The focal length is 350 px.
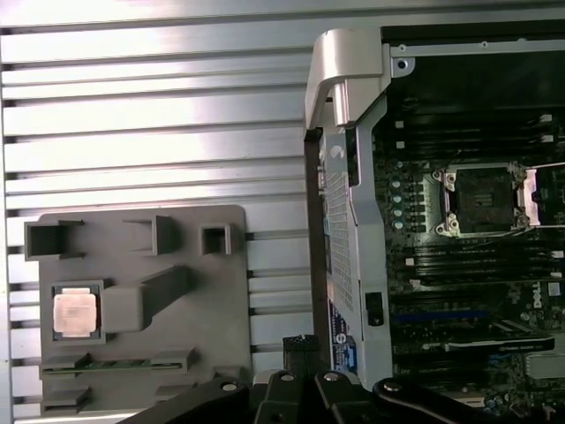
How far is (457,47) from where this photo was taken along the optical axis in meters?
0.208

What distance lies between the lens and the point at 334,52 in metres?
0.210

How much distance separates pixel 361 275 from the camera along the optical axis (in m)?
0.205

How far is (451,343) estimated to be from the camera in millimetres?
288

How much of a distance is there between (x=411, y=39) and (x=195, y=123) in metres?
0.241

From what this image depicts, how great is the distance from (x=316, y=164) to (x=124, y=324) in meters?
0.226

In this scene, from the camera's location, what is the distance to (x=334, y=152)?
22.2 centimetres

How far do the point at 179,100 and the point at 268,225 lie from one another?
0.548 feet

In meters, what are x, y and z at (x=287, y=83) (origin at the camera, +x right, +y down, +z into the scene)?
(0.007, -0.144, 0.380)

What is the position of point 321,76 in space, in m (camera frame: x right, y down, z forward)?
(0.025, -0.086, 0.216)

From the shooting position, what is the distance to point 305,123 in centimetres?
36.3

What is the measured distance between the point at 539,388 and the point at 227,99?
0.441 meters

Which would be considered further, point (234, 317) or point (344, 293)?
point (234, 317)

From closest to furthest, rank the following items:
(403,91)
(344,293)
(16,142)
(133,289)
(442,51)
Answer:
(442,51) < (133,289) < (344,293) < (403,91) < (16,142)

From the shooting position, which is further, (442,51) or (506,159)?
(506,159)

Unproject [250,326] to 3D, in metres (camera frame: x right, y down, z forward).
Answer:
(-0.032, 0.117, 0.371)

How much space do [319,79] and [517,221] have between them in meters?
0.267

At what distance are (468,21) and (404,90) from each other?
0.603 feet

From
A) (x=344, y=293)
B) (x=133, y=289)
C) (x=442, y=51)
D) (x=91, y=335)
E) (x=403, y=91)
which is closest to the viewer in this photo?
(x=442, y=51)

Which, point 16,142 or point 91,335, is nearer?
point 91,335

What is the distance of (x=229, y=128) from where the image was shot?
0.379 m

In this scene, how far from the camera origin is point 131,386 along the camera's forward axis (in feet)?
1.190

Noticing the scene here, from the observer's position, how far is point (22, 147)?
37.8cm
